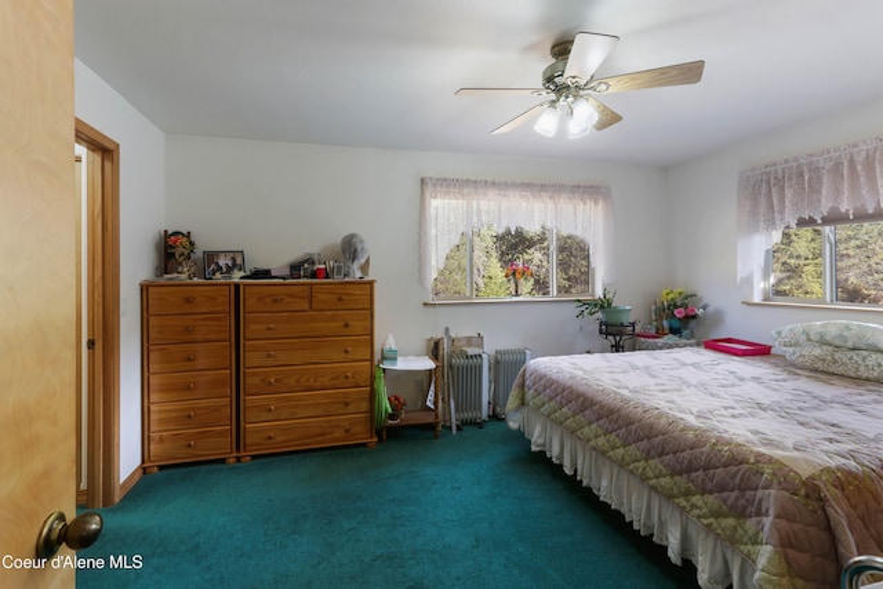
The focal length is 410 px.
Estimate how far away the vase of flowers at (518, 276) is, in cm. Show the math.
Edge pixels: (529, 265), (511, 294)
Actual size ~ 33.0 cm
Apparent size = sqrt((529 - 511)**2 + (294 - 265)**2) = 34 px
Depth = focal length * actual size / apparent size = 410 * 33.0 / 34 = 397.9 cm
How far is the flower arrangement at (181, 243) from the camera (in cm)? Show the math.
Edge pixels: (164, 242), (195, 242)
Actual size ~ 22.4 cm
Apparent size = 195 - 164 = 31 px
Depth = focal length * actual size / apparent size = 410 * 22.4 / 31 = 296.3 cm
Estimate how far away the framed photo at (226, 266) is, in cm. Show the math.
Edge pixels: (203, 264), (245, 264)
Actual size ~ 32.7 cm
Apparent size = 245 - 203 = 42 px
Depth = focal length * actual size / apparent size = 410 * 32.7 / 42 = 319.2 cm
